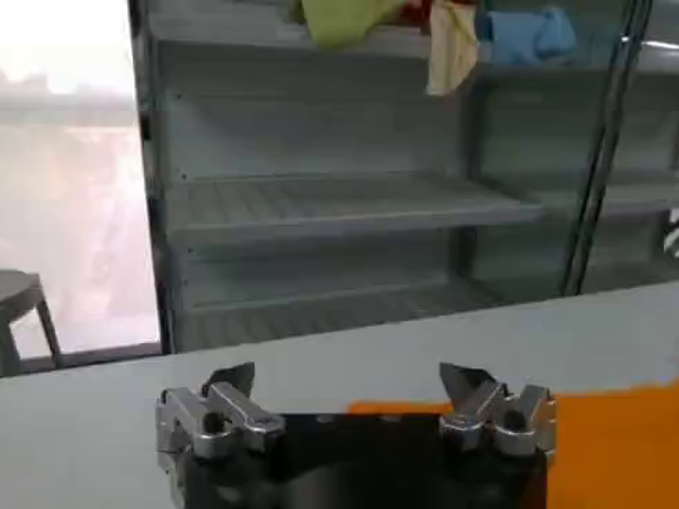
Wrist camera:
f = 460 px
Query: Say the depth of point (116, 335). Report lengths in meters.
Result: 1.442
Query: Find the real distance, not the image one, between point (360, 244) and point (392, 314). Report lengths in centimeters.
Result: 23.2
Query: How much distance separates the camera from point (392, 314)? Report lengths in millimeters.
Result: 1329
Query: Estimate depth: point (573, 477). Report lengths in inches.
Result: 10.6
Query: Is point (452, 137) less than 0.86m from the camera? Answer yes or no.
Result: no
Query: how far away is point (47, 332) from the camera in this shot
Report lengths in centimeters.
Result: 126.1
